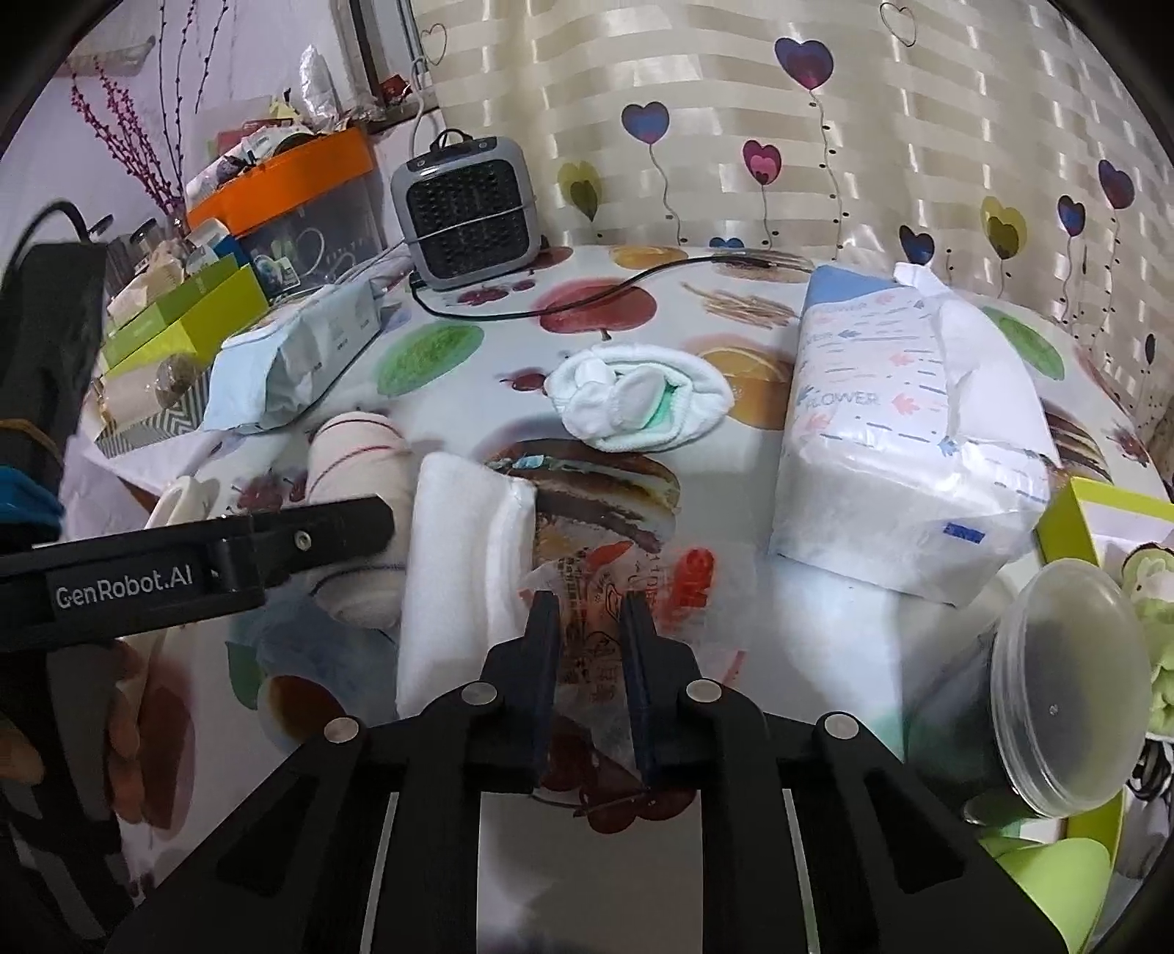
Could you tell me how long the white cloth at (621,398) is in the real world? 0.074 m
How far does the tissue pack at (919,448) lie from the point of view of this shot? 0.096 m
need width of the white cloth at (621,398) 0.042 m
